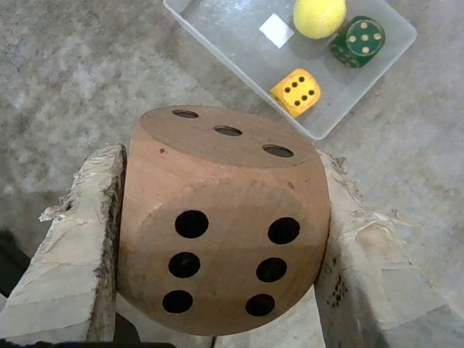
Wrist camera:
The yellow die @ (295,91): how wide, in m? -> about 0.055 meters
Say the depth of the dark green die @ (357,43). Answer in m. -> about 0.489 meters
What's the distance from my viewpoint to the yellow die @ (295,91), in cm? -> about 50.0 centimeters
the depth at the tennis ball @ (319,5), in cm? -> about 48.2 centimeters
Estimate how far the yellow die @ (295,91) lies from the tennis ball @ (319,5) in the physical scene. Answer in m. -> about 0.108 meters
